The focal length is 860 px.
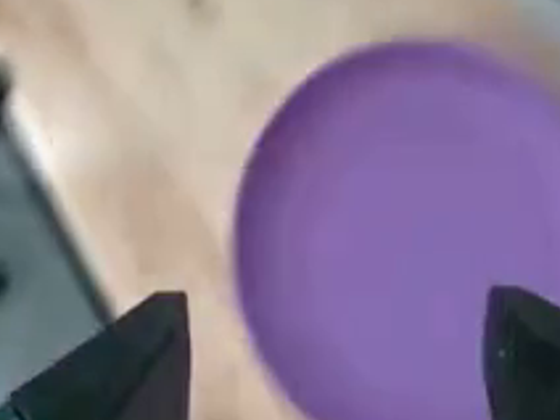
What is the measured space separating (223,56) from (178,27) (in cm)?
4.4

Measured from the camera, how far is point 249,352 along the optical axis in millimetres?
484

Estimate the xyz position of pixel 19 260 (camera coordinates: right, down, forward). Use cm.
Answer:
(-54.3, 10.4, 178.9)

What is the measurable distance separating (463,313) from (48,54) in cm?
36.1

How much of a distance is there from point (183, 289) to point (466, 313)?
0.611 ft

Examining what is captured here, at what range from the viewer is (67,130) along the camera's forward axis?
592mm

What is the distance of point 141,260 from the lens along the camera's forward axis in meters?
0.542

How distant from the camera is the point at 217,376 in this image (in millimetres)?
499

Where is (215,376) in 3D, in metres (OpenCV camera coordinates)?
(-0.038, 0.096, 0.501)

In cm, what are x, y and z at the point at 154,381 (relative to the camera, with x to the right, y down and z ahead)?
(-1.2, 1.6, 8.2)

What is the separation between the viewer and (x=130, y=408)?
2.92 inches

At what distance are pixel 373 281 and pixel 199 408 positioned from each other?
0.144 metres

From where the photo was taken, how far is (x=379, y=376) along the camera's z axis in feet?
1.394

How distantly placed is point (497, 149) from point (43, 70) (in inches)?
13.95

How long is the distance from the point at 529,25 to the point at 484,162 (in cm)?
6.5

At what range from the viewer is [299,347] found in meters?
0.448

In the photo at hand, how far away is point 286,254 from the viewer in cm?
46.2

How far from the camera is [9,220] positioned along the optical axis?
1.819 m
